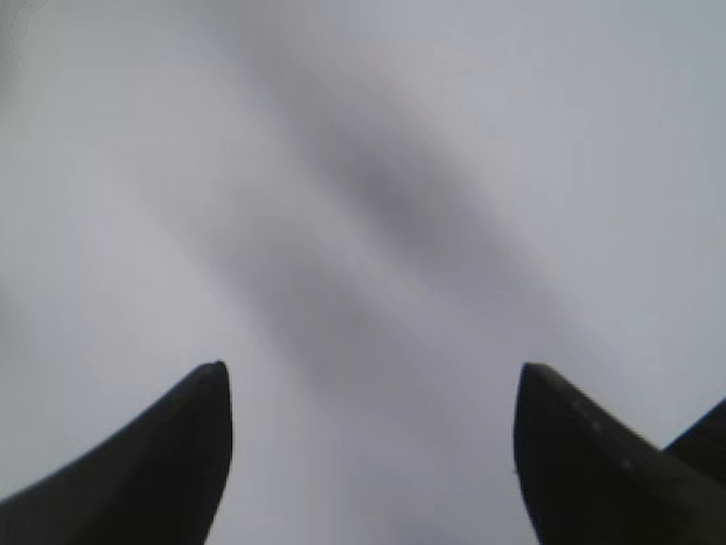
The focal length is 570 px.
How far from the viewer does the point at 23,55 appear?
0.239 meters

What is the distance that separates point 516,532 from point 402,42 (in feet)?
0.844

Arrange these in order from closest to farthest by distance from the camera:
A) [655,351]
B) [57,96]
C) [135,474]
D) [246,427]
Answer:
[135,474], [57,96], [246,427], [655,351]

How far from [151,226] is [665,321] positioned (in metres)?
0.261

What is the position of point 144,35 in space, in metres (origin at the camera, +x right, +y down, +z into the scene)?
(-0.094, -0.102, 0.244)

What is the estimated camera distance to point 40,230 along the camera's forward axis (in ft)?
0.828

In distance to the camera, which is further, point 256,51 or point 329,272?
point 329,272

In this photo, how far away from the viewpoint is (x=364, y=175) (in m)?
0.268

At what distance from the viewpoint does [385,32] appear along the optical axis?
258mm

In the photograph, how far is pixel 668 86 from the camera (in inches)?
11.05

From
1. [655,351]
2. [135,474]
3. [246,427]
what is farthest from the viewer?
[655,351]

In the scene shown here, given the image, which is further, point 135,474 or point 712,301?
point 712,301

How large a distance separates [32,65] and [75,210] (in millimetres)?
63

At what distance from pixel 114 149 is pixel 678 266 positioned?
0.279m

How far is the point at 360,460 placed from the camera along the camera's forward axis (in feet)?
0.963

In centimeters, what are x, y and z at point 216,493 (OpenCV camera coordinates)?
(-2.8, 4.2, 11.2)

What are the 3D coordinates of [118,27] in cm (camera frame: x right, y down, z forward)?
(-10.4, -10.5, 24.2)

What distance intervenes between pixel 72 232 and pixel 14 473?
0.116 metres

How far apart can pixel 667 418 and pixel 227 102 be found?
0.278 meters

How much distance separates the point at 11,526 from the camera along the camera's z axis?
66 mm

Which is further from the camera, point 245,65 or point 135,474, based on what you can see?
point 245,65

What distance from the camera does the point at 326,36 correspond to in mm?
254

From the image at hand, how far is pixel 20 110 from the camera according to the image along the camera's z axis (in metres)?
0.243
